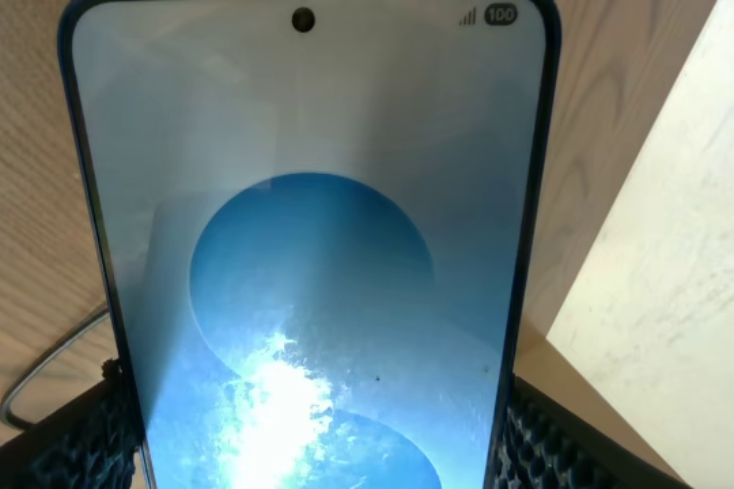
How far is it from the fingertips to the phone @ column 311, row 133, in mm? Roughly is fine. Answer: ~57 mm
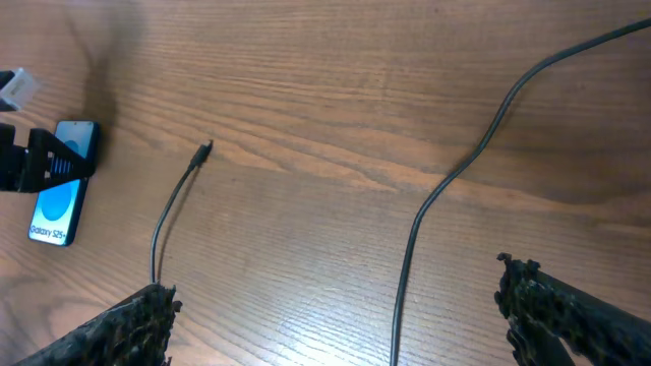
How far is it from the fingertips to the phone @ column 59, row 199, in mm? Roughly is fine. Answer: ~436 mm
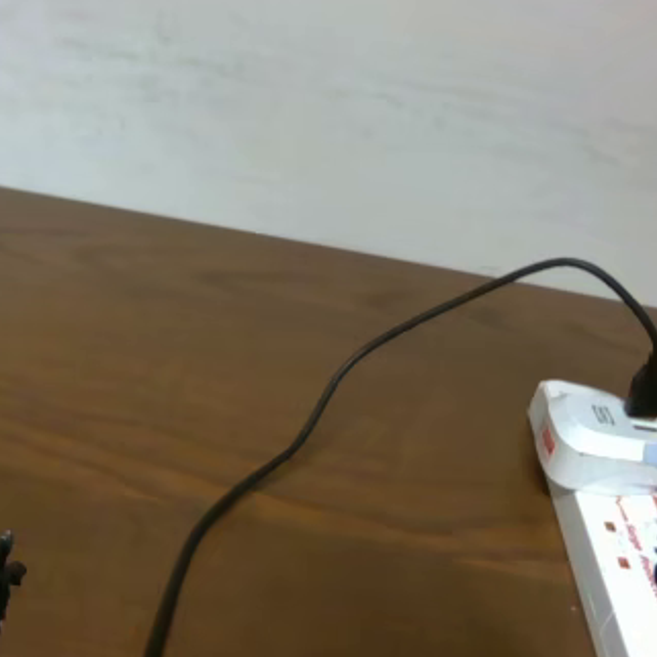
How far is it from the fingertips to the white adapter @ column 615, row 455, in mm? Roughly is fine. Answer: ~269 mm
